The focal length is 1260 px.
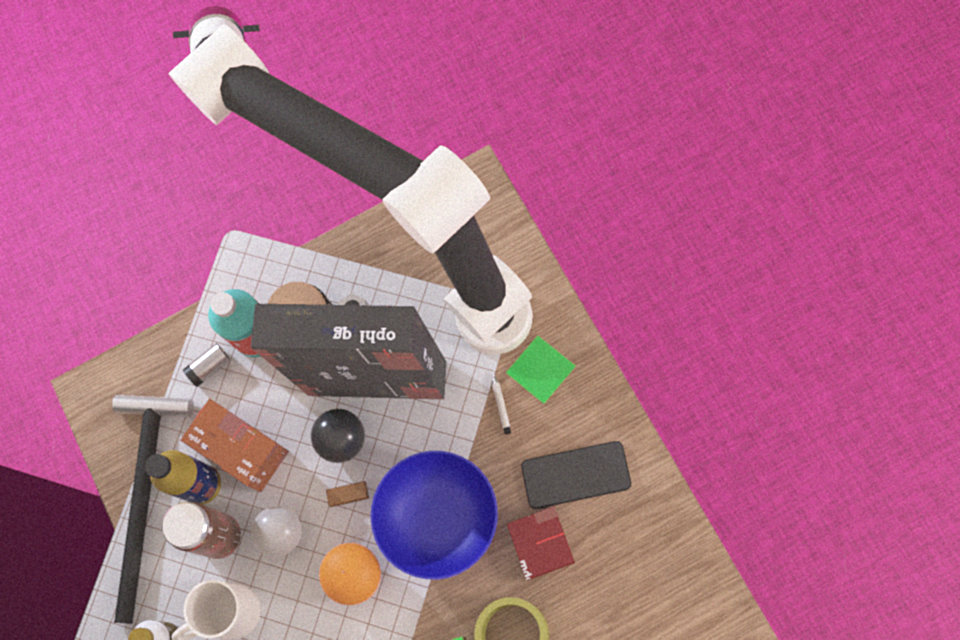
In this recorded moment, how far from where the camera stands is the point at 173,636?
164.0 cm

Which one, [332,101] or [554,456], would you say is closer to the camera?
[554,456]

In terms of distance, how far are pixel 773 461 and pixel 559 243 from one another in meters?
0.636

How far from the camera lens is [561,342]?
69.62 inches

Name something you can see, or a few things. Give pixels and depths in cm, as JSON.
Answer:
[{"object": "mug", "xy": [219, 611], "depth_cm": 171.8}, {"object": "box", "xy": [540, 543], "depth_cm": 167.4}]

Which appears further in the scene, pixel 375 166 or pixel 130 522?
pixel 130 522

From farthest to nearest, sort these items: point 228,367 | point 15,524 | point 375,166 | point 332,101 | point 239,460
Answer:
point 332,101 > point 15,524 > point 228,367 > point 239,460 > point 375,166

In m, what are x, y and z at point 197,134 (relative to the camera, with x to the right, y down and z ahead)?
(-0.640, -0.421, 2.867)

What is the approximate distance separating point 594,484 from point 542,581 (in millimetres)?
147

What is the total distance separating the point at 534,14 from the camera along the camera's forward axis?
112.34 inches

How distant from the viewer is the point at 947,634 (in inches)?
95.21

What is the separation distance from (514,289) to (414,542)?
1.216ft

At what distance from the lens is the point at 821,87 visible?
8.968ft

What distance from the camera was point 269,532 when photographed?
167.5 cm

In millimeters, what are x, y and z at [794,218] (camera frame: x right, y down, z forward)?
(663, -214, 2664)

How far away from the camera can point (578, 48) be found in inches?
111.02

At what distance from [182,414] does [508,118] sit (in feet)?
4.146

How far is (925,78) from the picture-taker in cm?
271.3
